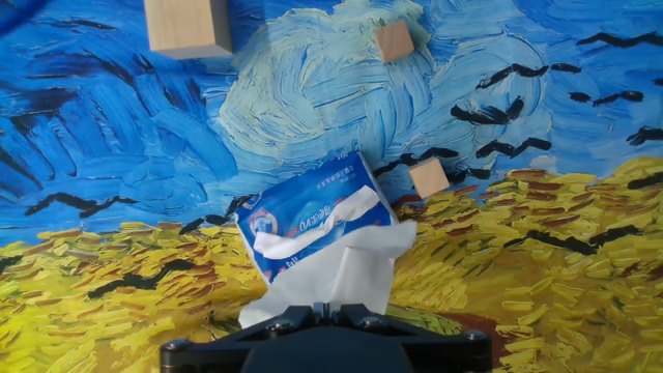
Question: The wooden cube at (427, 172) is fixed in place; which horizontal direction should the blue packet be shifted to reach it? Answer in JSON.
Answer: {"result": "right"}

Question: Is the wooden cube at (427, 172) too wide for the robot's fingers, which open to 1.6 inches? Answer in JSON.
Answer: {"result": false}

